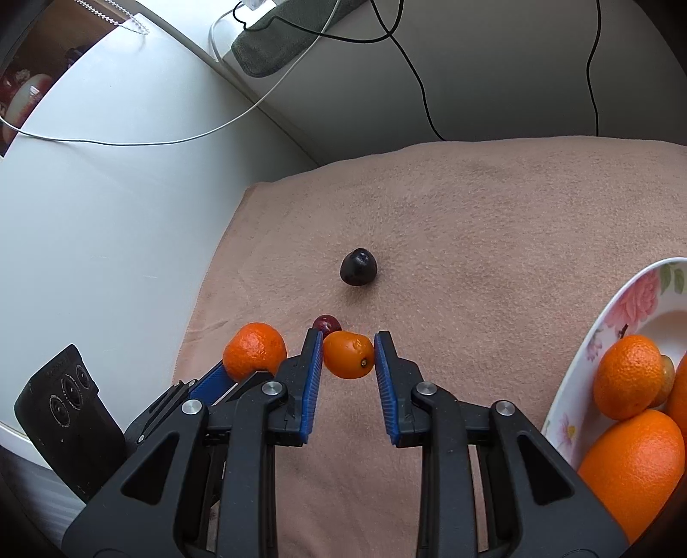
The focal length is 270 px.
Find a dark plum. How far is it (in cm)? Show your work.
Location: (359, 267)
Endpoints: (358, 248), (358, 286)
Apparent span = 286 - 248 = 38 px
Real span ≈ 2.7 cm
Distance = focal length * real span / apparent span = 270 * 2.7 / 38 = 19.2 cm
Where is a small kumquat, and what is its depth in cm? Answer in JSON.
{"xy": [349, 355], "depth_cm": 11.6}
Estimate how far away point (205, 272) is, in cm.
34.6
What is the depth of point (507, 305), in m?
0.132
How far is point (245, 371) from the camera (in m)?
0.133
